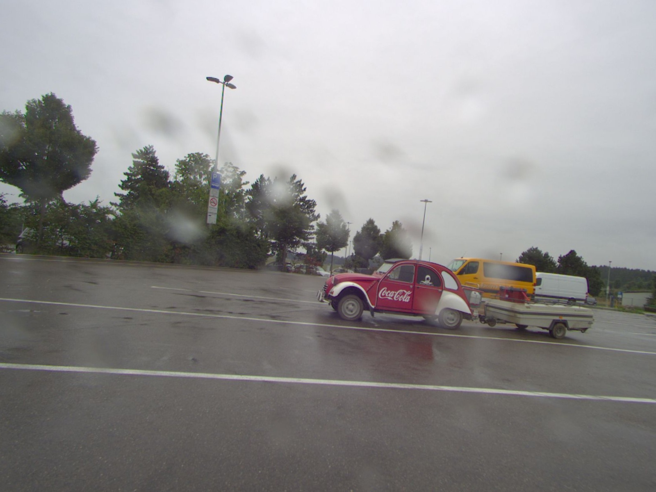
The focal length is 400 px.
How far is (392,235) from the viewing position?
4225 centimetres

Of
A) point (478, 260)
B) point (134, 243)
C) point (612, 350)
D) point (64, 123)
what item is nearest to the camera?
point (612, 350)

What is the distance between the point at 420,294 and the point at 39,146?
15033 millimetres

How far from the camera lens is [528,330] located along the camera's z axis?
10.7 meters

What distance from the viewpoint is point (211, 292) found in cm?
1102

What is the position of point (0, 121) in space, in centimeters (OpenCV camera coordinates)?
(-1245, -457, 1616)

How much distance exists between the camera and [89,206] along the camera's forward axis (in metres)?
19.0

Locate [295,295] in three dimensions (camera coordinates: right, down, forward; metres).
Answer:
(-1.02, 1.51, 12.85)

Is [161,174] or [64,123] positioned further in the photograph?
[161,174]

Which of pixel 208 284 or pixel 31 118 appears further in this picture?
pixel 31 118

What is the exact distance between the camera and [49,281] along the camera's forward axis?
9.73m

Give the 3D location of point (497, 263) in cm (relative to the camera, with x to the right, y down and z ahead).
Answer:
(902, 88, 2110)

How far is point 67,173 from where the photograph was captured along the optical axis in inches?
657

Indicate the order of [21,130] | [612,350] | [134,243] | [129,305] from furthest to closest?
[134,243] > [21,130] > [612,350] > [129,305]

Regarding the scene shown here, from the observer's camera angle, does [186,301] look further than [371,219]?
No

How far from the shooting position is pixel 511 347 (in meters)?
7.77

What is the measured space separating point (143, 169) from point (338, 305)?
166ft

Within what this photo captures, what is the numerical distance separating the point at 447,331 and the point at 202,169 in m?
50.2

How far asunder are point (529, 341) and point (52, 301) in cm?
957

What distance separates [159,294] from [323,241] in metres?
23.3

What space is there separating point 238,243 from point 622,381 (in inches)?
832

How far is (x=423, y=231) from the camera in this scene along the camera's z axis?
48.7m

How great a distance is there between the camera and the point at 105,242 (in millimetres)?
18415
